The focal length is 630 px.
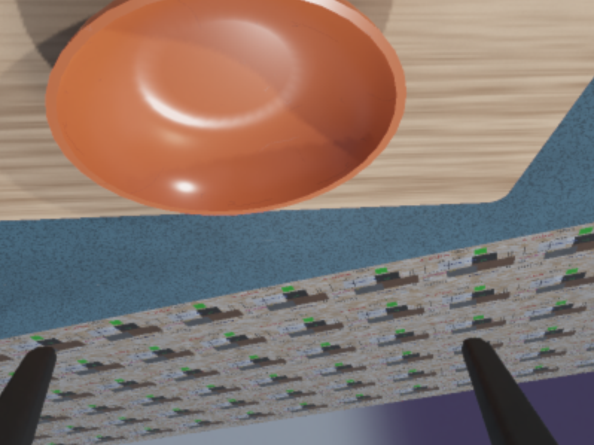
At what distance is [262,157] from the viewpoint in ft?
0.778

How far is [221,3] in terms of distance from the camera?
182 mm

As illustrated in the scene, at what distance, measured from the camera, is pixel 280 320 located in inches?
114.25

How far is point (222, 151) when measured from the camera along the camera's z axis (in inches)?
9.27

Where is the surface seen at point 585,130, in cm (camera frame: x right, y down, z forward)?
(12.1, -3.9, 26.8)

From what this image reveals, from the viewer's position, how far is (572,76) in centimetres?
23.4

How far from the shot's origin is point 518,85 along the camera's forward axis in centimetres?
23.5

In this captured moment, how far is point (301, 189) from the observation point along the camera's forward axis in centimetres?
23.6

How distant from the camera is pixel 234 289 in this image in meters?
0.371
